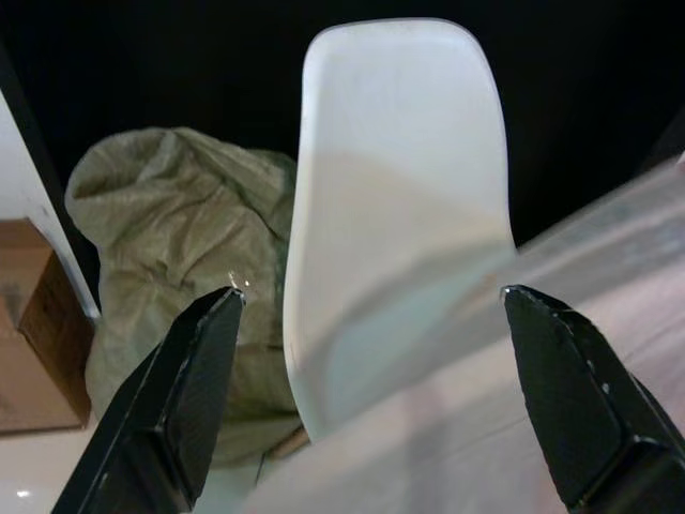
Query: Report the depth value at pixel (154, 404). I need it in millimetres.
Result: 69 millimetres
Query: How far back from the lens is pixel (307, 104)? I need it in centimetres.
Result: 45.0 centimetres
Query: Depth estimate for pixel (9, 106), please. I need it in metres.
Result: 0.633 metres
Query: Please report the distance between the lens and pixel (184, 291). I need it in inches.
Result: 23.8 inches
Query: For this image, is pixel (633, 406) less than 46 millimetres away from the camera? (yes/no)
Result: no
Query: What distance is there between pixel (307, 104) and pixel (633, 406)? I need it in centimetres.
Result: 43.0 centimetres
